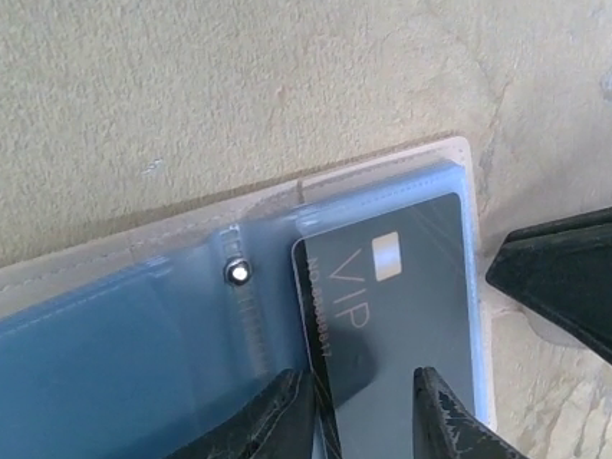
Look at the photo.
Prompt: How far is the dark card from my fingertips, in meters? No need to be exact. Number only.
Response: 0.03

